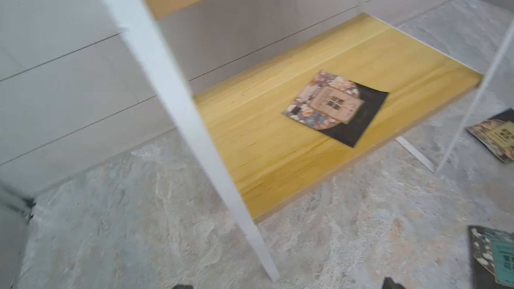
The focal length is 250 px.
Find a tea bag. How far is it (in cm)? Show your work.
Location: (333, 105)
Opposite edges: (304, 88), (371, 121)
Span in pixels = √((371 − 304)² + (121 − 88)²) = 75 px
Actual span ≈ 8.3 cm
Distance from the camera = focal length × actual span ÷ span in pixels = 250 × 8.3 ÷ 75 = 27.7 cm
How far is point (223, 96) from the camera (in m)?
0.313
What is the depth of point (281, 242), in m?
0.363
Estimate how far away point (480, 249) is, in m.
0.314
